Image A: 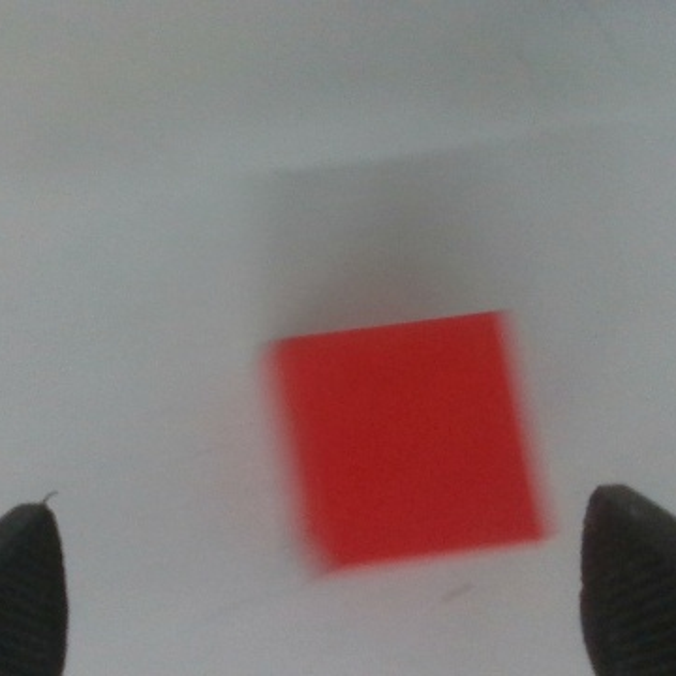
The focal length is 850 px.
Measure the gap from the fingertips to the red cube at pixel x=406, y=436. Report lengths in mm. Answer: Approximately 70 millimeters
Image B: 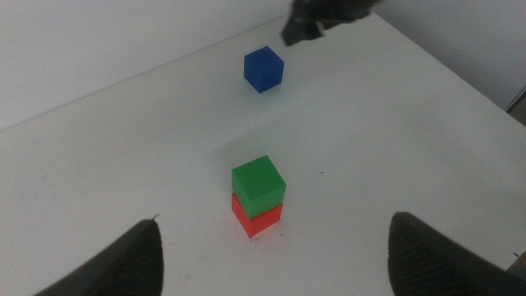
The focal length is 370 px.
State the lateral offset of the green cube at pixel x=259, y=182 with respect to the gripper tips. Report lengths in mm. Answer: Left 8 millimeters
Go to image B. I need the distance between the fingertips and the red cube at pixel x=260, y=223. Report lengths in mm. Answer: Approximately 375 millimeters
